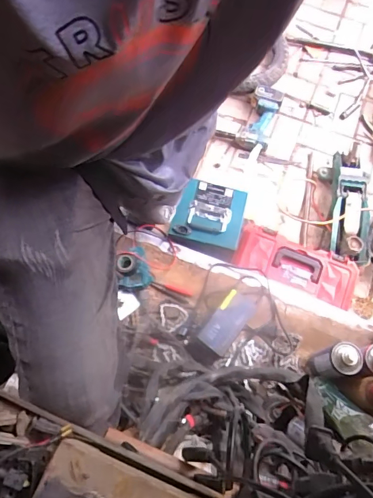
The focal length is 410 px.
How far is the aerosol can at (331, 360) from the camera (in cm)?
89.8
